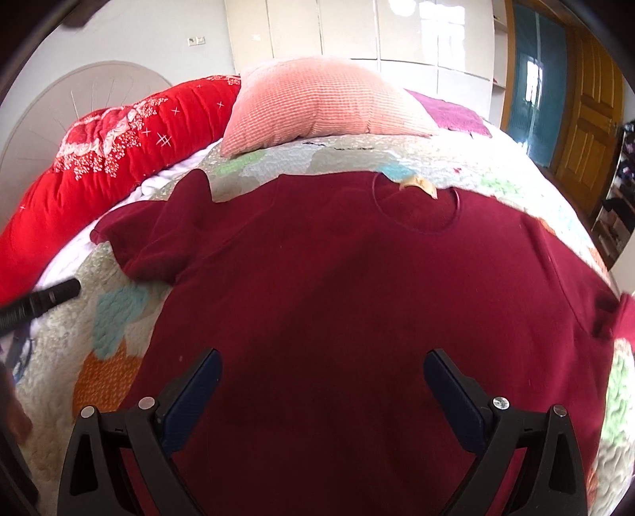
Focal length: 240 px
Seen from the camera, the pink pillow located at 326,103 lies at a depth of 344 mm.
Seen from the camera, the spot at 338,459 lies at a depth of 94 mm.
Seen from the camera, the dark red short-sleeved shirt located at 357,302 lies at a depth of 154 mm.
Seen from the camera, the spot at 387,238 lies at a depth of 194 mm.
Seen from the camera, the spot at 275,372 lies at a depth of 125 mm.
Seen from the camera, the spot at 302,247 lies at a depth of 191 mm.
